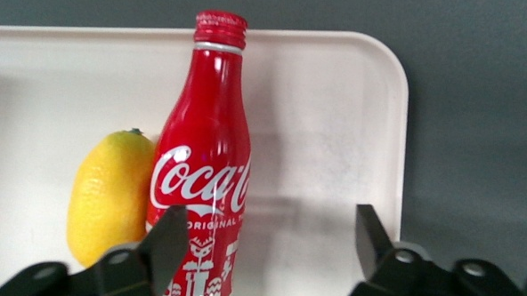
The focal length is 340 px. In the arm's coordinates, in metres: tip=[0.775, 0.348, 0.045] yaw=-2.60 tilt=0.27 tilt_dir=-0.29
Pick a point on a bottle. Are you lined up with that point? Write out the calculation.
Bottle: at (200, 173)
Spot straight below the gripper: (290, 190)
Offset right in the image ≈ -0.033 m
Offset up in the image ≈ 0.019 m
Image right, in the arm's axes = (cos(yaw), sin(yaw)) = (cos(-2.60), sin(-2.60)) = (-0.857, -0.516)
Image up, in the arm's axes = (-sin(yaw), cos(yaw)) = (0.516, -0.857)
Move = offset right × image right + offset up × image up = -0.033 × (-0.857, -0.516) + 0.019 × (0.516, -0.857) = (0.038, 0.001) m
New position = tip + move = (0.775, 0.348) + (0.038, 0.001) = (0.813, 0.349) m
Length of the move = √(0.038² + 0.001²) = 0.038 m
Lined up (within 0.02 m)? 0.038 ≥ 0.02, so no
